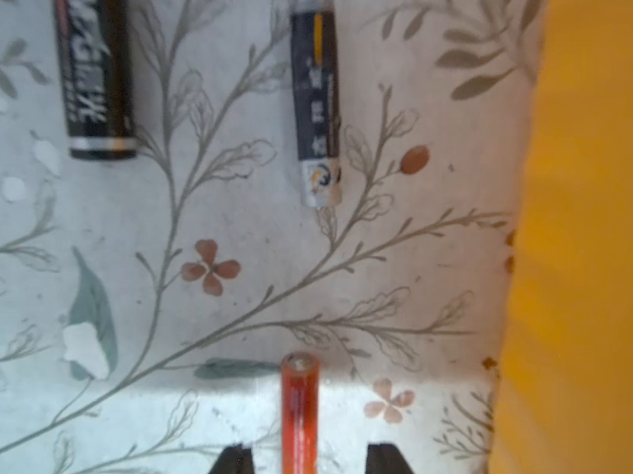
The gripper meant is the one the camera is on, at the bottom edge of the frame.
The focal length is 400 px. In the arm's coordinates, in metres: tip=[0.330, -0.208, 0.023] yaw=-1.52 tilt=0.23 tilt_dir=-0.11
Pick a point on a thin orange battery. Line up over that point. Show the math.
Thin orange battery: pixel (298, 434)
Where the gripper would land: (318, 412)
Gap right in the picture ≈ -0.006 m
Gap up in the picture ≈ -0.002 m
Picture right, in the arm's axes = (cos(yaw), sin(yaw)) = (cos(-1.52), sin(-1.52)) = (0.051, -0.999)
Picture up, in the arm's axes = (-sin(yaw), cos(yaw)) = (0.999, 0.051)
Move = gap right · picture right + gap up · picture up = -0.006 · (0.051, -0.999) + (-0.002) · (0.999, 0.051) = (-0.002, 0.006) m
Goal = tip + move = (0.330, -0.208) + (-0.002, 0.006) = (0.328, -0.202) m
Distance to move = √((-0.002)² + 0.006²) = 0.006 m
Lined up before moving (within 0.02 m)? 0.006 < 0.02, so yes
